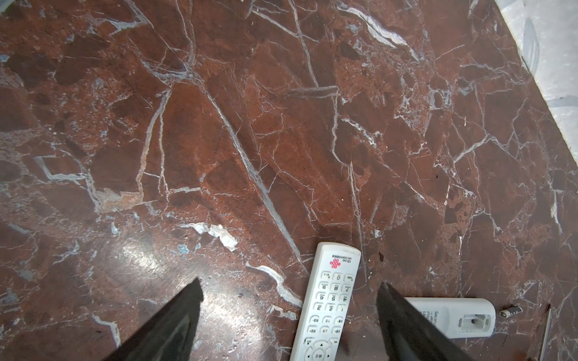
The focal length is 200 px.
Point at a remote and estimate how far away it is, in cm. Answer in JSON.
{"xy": [336, 263], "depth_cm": 21.2}
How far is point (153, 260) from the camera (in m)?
0.18
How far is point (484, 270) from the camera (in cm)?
32.2
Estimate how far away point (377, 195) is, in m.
0.25
